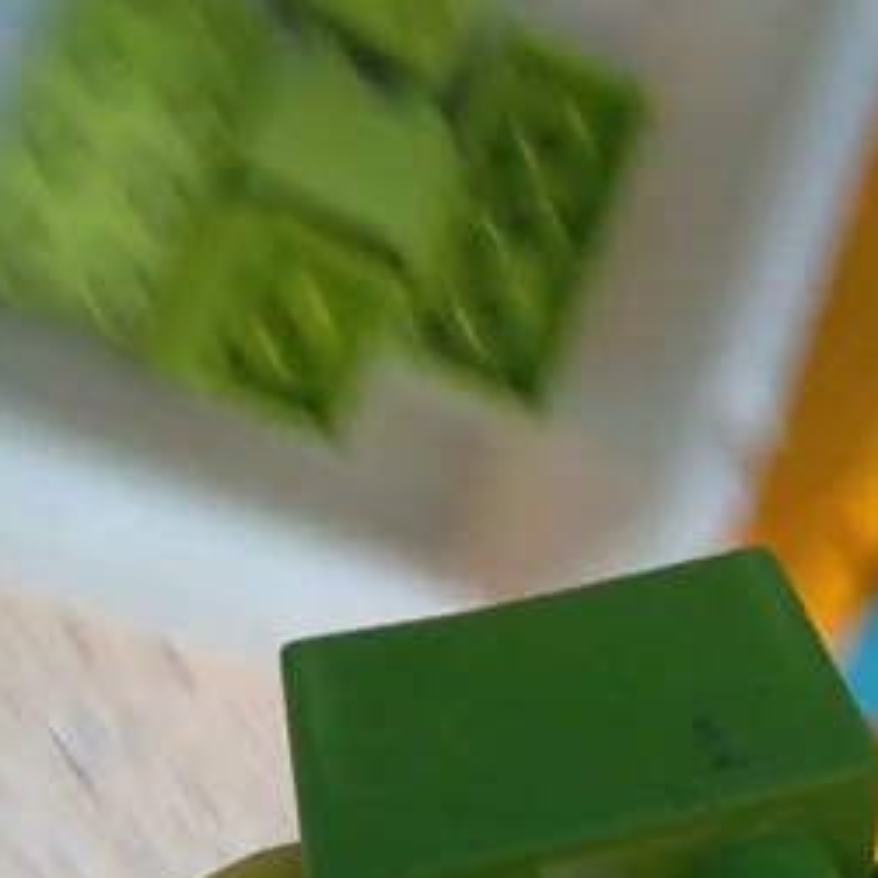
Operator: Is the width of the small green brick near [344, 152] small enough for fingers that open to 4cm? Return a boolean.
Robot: true
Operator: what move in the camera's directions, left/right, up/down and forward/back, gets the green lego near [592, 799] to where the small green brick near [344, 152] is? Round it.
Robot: left 4cm; up 7cm; forward 14cm
